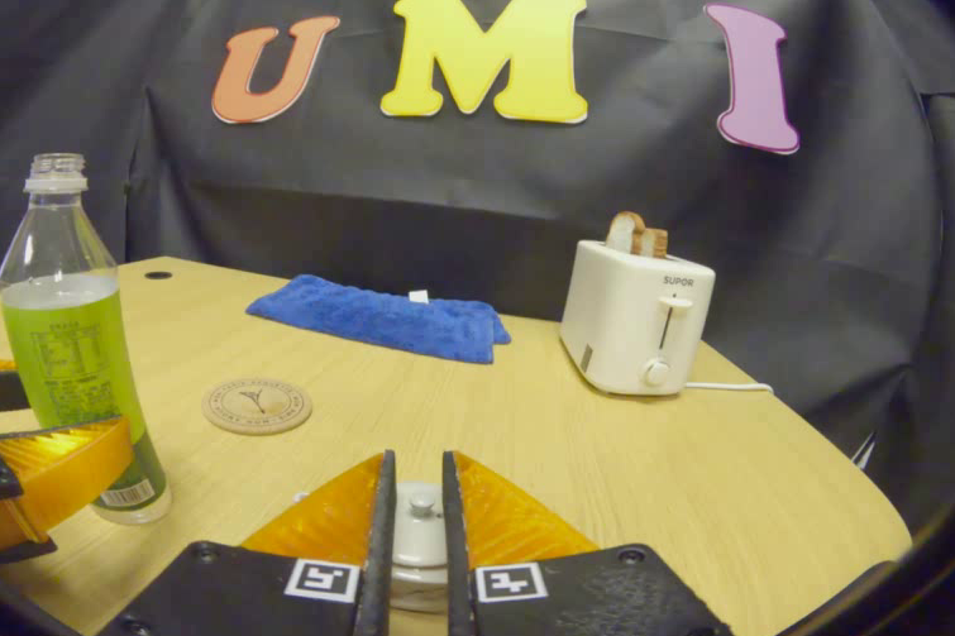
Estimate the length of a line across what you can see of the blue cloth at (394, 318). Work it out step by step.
Actual size: about 36.6 cm
Edges: (261, 298), (510, 337)
Apparent size = sqrt((510 - 261)^2 + (337 - 298)^2) = 252 px
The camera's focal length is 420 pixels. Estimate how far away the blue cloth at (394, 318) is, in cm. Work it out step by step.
Distance = focal length * actual size / apparent size = 420 * 36.6 / 252 = 61.0 cm
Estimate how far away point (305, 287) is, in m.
0.644
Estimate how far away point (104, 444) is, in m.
0.127
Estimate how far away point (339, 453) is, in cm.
27.2
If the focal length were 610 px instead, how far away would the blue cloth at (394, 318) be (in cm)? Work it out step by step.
Distance = focal length * actual size / apparent size = 610 * 36.6 / 252 = 88.6 cm
